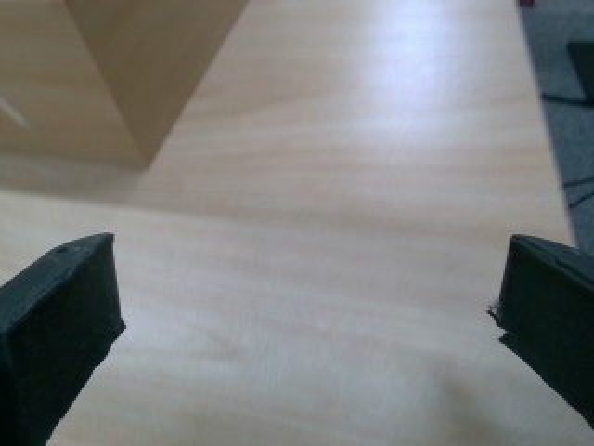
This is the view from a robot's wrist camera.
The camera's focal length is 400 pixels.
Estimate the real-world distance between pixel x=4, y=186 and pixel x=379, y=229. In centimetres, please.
approx. 17.1 centimetres

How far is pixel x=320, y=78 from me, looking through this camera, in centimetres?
approx. 21.1 centimetres

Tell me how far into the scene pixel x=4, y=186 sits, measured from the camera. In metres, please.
approx. 0.181 metres

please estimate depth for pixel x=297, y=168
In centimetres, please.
approx. 17.3 centimetres

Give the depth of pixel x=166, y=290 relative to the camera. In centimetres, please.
approx. 14.1 centimetres

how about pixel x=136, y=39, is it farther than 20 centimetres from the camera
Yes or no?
no

